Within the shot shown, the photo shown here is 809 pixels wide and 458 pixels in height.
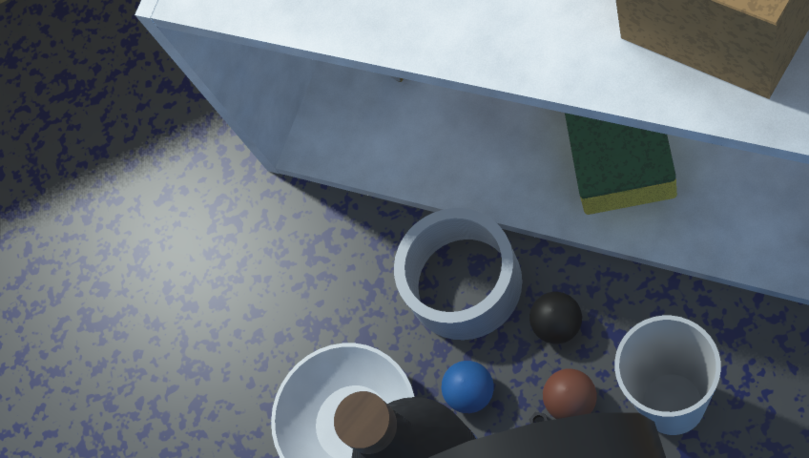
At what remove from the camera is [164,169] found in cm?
106.0

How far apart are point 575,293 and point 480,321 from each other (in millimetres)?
83

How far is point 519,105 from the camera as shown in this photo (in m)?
0.987

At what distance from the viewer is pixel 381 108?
1.016m

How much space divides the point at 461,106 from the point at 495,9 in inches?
10.58

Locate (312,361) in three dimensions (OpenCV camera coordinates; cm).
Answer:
(-7.2, 10.3, 93.1)

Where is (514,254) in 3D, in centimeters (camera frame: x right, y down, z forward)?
(8.6, 2.0, 92.7)

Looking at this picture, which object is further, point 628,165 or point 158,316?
point 158,316

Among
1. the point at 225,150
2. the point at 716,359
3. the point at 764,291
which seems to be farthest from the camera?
the point at 225,150

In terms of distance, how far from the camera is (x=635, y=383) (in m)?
0.851

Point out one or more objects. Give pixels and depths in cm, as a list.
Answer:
- cup (668, 371): 88.2 cm
- ball (569, 394): 86.3 cm

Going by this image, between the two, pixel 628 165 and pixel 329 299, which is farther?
pixel 329 299

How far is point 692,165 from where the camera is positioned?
3.060 feet

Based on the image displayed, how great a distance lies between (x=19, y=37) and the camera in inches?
45.34

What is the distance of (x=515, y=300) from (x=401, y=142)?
0.171m

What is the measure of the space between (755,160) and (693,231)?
75 millimetres

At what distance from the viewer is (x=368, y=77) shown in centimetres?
103.0

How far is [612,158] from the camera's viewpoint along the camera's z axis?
90.7cm
